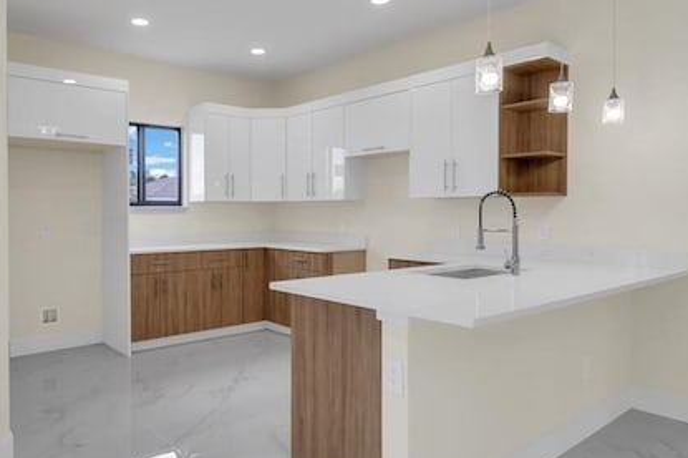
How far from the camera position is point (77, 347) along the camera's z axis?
14.5 feet

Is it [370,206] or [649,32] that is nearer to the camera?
[649,32]

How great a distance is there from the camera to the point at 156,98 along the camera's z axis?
16.3 feet

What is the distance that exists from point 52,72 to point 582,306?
3961 millimetres

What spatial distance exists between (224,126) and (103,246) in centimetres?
170

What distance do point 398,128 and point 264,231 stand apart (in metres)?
2.30

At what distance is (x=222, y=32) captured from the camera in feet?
14.0

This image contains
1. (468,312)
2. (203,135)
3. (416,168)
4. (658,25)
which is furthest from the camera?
(203,135)

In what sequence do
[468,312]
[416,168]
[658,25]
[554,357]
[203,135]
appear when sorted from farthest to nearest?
[203,135], [416,168], [658,25], [554,357], [468,312]

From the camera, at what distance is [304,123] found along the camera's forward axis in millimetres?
5165

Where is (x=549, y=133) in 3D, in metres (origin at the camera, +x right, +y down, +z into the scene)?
(1.42, -0.68, 3.84)

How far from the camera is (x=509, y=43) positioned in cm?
404

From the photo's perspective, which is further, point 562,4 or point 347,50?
point 347,50

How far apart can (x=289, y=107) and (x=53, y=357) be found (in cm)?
359

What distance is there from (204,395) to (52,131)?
7.59 feet

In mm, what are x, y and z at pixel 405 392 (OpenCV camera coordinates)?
(211, 591, 1911)

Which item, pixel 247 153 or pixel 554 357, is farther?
pixel 247 153

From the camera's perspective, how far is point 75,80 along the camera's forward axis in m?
3.80

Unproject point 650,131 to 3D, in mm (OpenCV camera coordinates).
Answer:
(1867, -604, 3446)

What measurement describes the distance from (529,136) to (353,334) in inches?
98.0

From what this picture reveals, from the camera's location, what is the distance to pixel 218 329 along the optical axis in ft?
16.2

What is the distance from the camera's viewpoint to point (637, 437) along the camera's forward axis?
310 cm

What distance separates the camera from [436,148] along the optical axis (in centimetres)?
412
